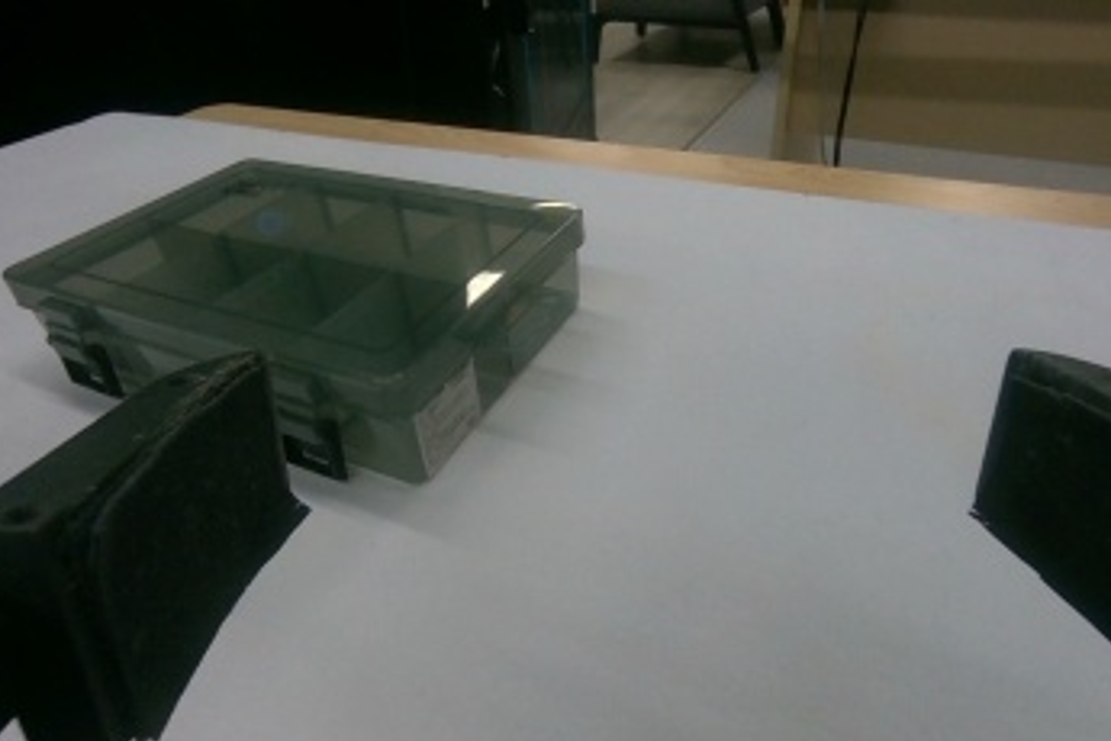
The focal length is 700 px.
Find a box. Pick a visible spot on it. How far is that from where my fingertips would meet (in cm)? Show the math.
Where the fingertips would meet: at (637, 427), depth ~ 11.2 cm
Box: at (310, 298), depth ~ 29.5 cm
Forward = object depth - fingertip depth = 29.5 - 11.2 = 18.3 cm
Right of the fingertips ~ -12.3 cm
Down from the fingertips ~ -4.4 cm
Distance = sqrt(forward**2 + right**2 + down**2) = sqrt(18.3**2 + (-12.3)**2 + (-4.4)**2) = 22.5 cm
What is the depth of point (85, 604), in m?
0.057
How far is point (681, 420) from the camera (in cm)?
25.7
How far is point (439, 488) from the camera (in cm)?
23.5
